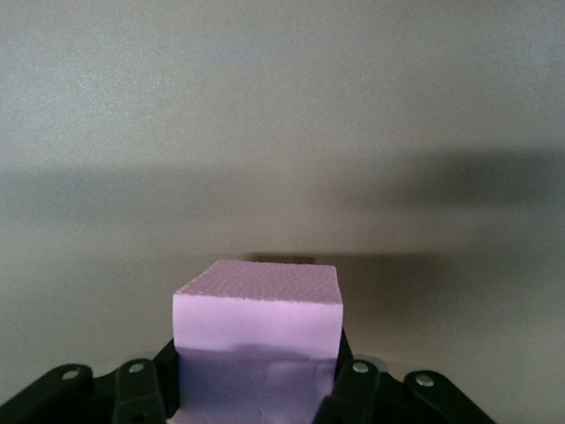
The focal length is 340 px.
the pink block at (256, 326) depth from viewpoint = 11.3 centimetres.
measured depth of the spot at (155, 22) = 16.7 centimetres.
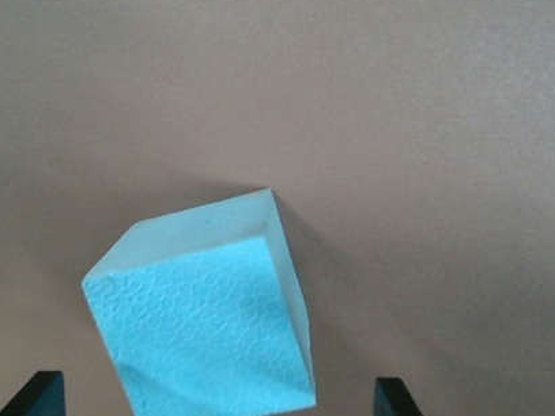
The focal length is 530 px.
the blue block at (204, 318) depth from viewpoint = 14.9 centimetres.
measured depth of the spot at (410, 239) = 21.0 centimetres.
